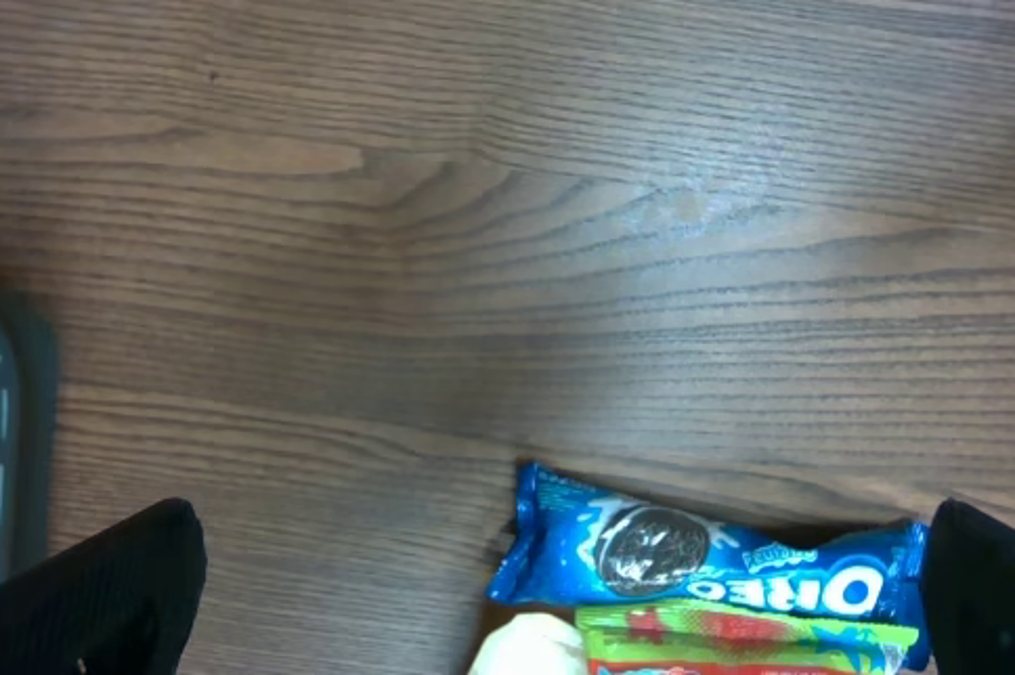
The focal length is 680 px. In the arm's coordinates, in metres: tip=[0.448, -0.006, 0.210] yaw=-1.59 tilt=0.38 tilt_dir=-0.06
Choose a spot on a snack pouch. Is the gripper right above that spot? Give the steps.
Snack pouch: pixel (607, 550)
Going straight down, the gripper lands at: (542, 338)
Gap right in the picture ≈ 0.027 m
Gap up in the picture ≈ -0.084 m
Picture right, in the arm's axes = (cos(yaw), sin(yaw)) = (cos(-1.59), sin(-1.59)) = (-0.019, -1.000)
Picture up, in the arm's axes = (-sin(yaw), cos(yaw)) = (1.000, -0.019)
Move = gap right × picture right + gap up × picture up = 0.027 × (-0.019, -1.000) + (-0.084) × (1.000, -0.019) = (-0.085, -0.025) m
Target = tip + move = (0.448, -0.006) + (-0.085, -0.025) = (0.363, -0.031) m
Distance to move = √((-0.085)² + (-0.025)²) = 0.089 m
Lined up (within 0.02 m)? 0.089 ≥ 0.02, so no
